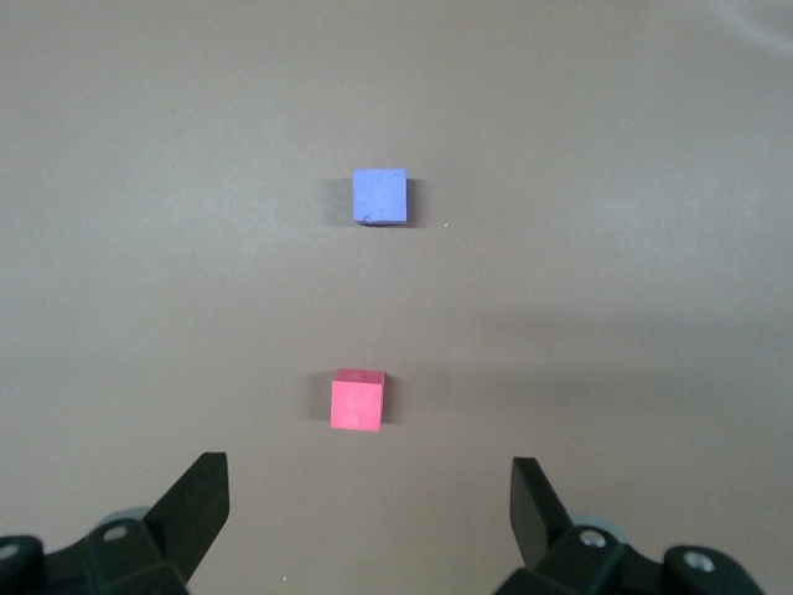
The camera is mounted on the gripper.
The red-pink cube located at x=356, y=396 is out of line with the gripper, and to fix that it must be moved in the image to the right.
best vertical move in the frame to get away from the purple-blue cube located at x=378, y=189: down
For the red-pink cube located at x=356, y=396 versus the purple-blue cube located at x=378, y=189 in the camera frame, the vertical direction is down.
